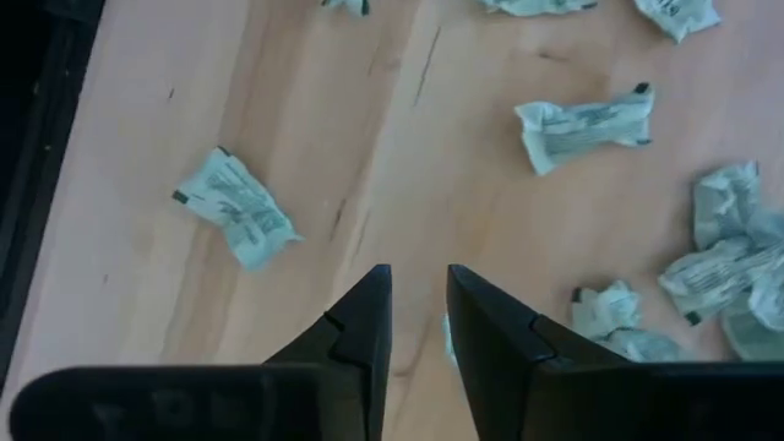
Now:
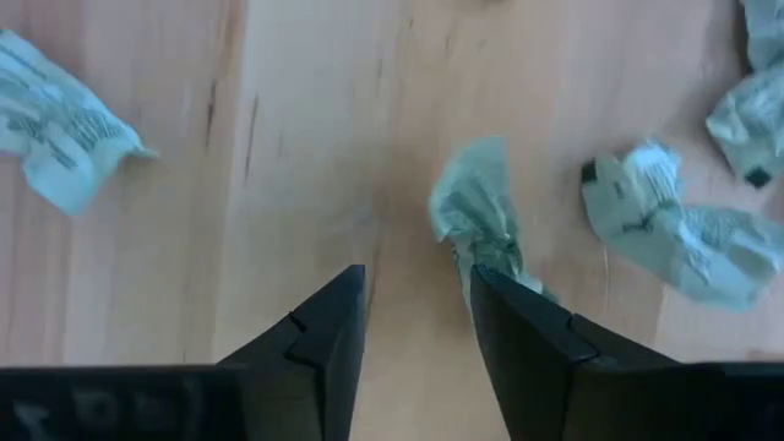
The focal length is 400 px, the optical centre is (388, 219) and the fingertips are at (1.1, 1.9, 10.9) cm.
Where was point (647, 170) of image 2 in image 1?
[613, 303]
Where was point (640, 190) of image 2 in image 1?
[606, 316]
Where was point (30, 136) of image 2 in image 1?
[230, 217]
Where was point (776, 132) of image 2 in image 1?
[704, 293]
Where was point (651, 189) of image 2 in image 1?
[613, 316]
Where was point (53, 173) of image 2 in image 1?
[244, 245]
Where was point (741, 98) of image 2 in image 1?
[684, 266]
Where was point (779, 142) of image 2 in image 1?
[707, 299]
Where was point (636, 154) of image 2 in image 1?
[609, 290]
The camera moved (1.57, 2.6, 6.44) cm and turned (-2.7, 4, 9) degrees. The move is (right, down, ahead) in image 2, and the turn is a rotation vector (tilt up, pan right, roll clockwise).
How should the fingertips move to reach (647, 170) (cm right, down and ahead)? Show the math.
Same point in image 1: (613, 303)
Lens distortion: small
With the camera's turn undone = (613, 303) rotated by (2.7, -4, -9) degrees = (585, 248)
Parallax in y = 248 - 170 = 78 px
Pixels from centre = 248 - 219 = 29 px
Depth = (focal length * move down - pixels from centre * move ahead) / parallax = (400 * 2.6 - 29 * 6.44) / 78 = (1040 - 186.76) / 78 = 853.24 / 78 = 10.9 cm
Right of the camera = (x - centre x) * depth / focal length = (647 - 388) * 10.9 / 400 = 7.1 cm
Down from the camera = (y - centre y) * depth / focal length = (170 - 219) * 10.9 / 400 = -1.3 cm
From the fingertips = (right, down, depth) - fingertips = (7.1, -1.3, 10.9) - (1.1, 1.9, 10.9) = (6.0, -3.2, 0.0) cm
Between the fingers? no
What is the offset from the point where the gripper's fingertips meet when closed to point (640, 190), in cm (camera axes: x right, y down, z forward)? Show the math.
Same point in image 1: (606, 316)
Lens distortion: small
With the camera's turn undone = (606, 316) rotated by (2.7, -4, -9) degrees = (580, 262)
Parallax in y = 262 - 190 = 72 px
Pixels from centre = 262 - 219 = 43 px
Depth = (focal length * move down - pixels from centre * move ahead) / parallax = (400 * 2.6 - 43 * 6.44) / 72 = (1040 - 276.92) / 72 = 763.08 / 72 = 10.6 cm
Right of the camera = (x - centre x) * depth / focal length = (640 - 388) * 10.6 / 400 = 6.7 cm
Down from the camera = (y - centre y) * depth / focal length = (190 - 219) * 10.6 / 400 = -0.8 cm
From the fingertips = (right, down, depth) - fingertips = (6.7, -0.8, 10.6) - (1.1, 1.9, 10.9) = (5.6, -2.7, -0.3) cm
Between the fingers? no
